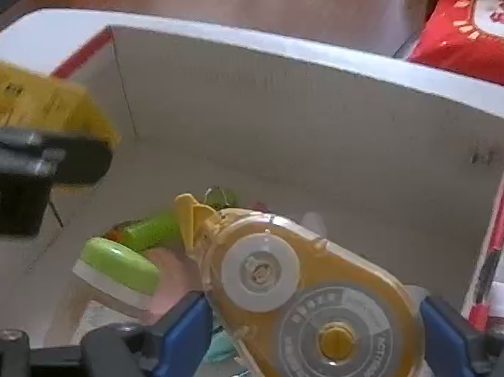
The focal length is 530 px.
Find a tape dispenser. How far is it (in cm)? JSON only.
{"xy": [327, 329], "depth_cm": 13.1}
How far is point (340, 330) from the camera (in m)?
0.13
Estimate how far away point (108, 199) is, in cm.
36.6
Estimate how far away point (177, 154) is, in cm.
39.4
